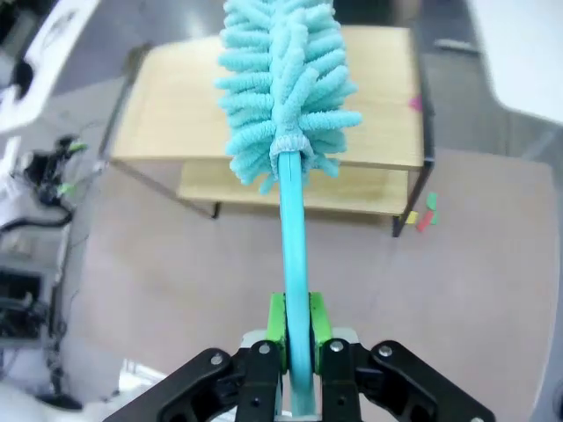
How far away does the teal duster located at 281,98 sit from the point where this was shot?

12.8 cm

What's the distance between point 408,367 and the teal duster located at 281,98?

11.4 cm

Which is the closer of the two, point 97,82 or point 140,150?

Point 140,150

In this picture, how far from the camera is point 457,192?

59.5 cm

Which has the larger distance to the camera, point 383,311 or point 408,367?

Point 383,311

Who's closer to the camera, point 528,164 or point 143,76?

Point 143,76

Next, the distance between point 143,76 and point 383,311.

59.3 cm

